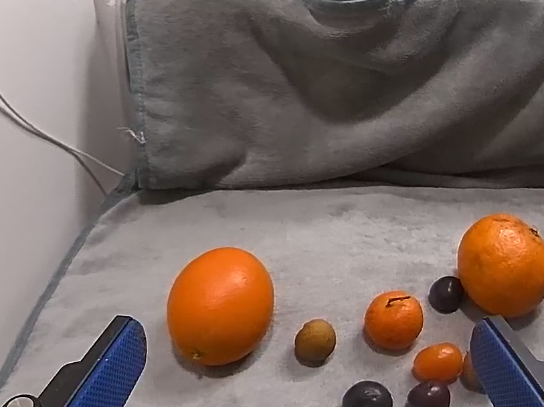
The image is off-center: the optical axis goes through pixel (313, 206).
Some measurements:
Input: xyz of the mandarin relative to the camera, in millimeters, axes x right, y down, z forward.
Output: (49, 69, 233)
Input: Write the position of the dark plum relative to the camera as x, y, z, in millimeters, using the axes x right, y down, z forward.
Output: (92, 61, 262)
